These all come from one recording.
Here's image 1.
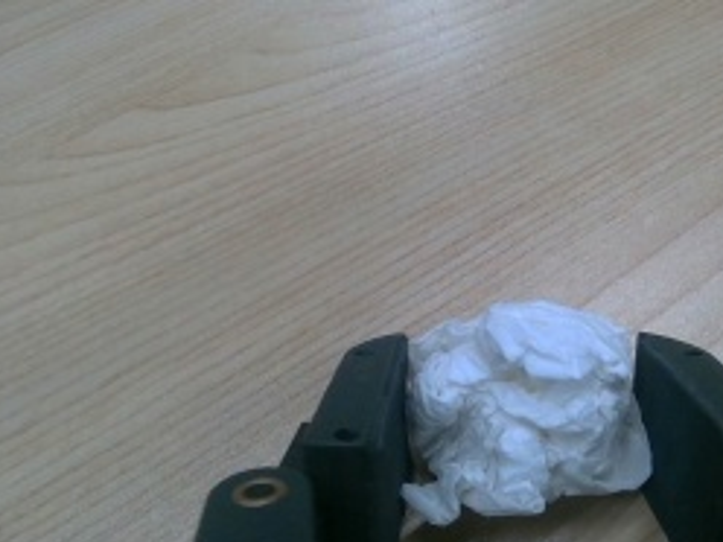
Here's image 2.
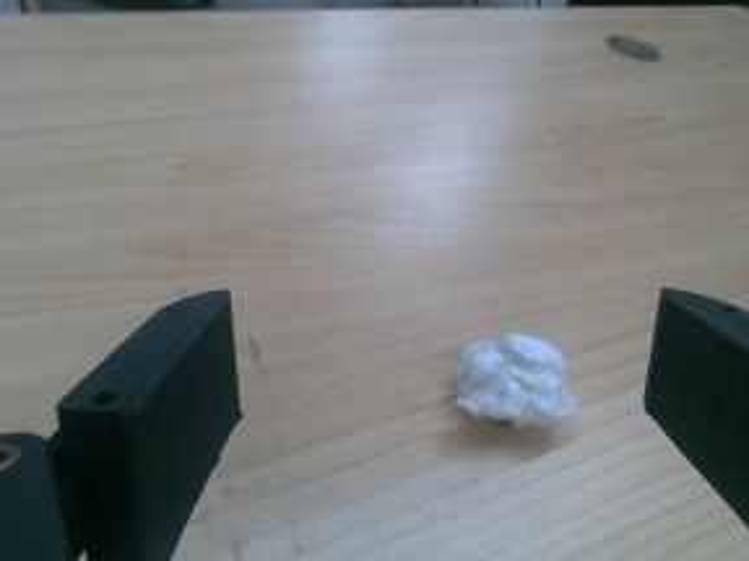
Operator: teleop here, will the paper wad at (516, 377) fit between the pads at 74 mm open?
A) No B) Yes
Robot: B
